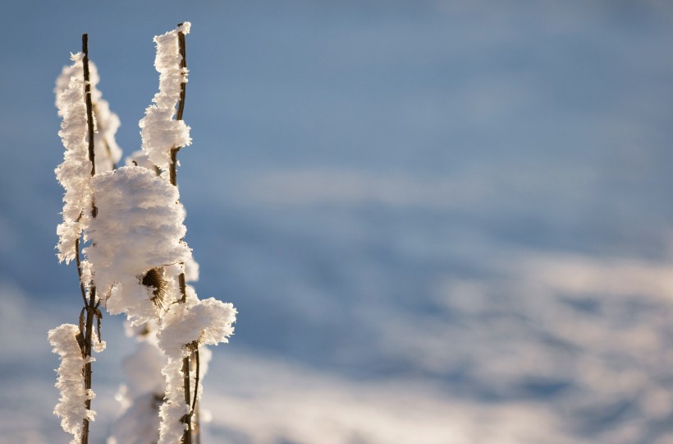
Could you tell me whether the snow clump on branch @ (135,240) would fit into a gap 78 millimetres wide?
yes
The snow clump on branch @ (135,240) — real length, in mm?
58
